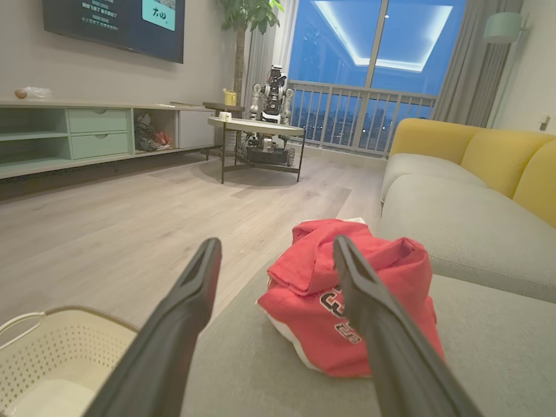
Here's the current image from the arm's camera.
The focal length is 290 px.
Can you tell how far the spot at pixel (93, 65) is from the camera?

5.8 feet

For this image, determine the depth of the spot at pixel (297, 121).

12.0 feet

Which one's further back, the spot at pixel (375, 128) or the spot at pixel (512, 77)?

the spot at pixel (375, 128)

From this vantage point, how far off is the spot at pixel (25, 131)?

4.8 feet

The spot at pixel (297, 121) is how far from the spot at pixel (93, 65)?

7.8 feet

